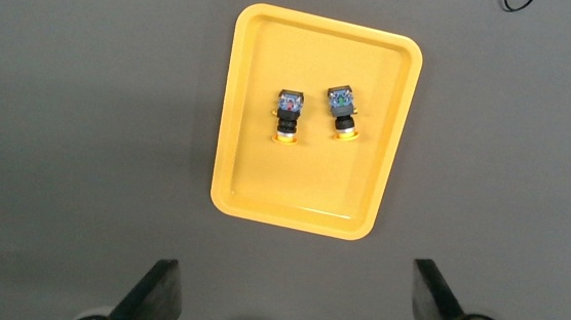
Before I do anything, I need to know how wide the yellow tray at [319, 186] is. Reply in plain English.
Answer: I'd say 266 mm.
